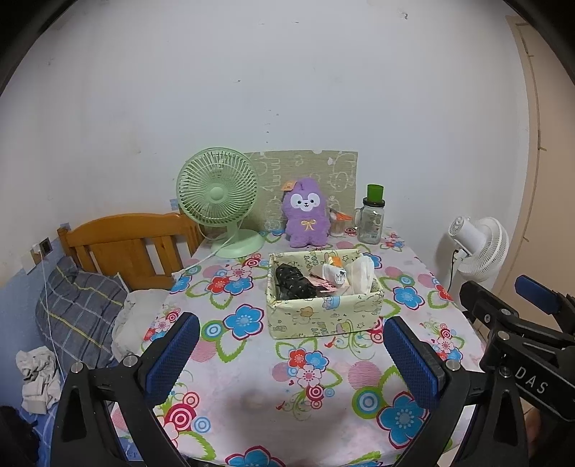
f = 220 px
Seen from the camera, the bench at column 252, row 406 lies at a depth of 269 mm.
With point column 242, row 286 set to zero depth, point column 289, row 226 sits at 152 mm.
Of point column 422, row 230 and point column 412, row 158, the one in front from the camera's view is point column 412, row 158.
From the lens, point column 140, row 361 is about 66 mm away.
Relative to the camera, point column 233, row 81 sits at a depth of 542 mm.
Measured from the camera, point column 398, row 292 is 477 mm away.
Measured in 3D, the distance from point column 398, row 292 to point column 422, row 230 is 497 mm.
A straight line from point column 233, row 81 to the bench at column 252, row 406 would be 839 mm long.
